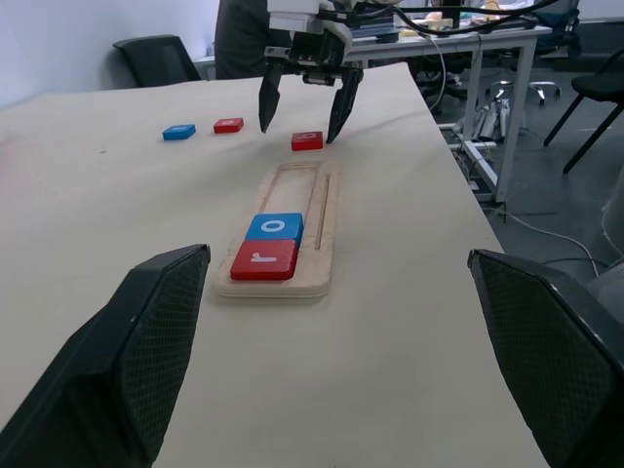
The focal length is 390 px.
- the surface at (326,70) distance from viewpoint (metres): 0.353
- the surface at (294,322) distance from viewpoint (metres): 0.172
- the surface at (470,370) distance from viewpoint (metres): 0.128
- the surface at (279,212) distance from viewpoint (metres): 0.252
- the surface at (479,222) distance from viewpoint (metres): 0.227
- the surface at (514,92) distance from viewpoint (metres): 1.471
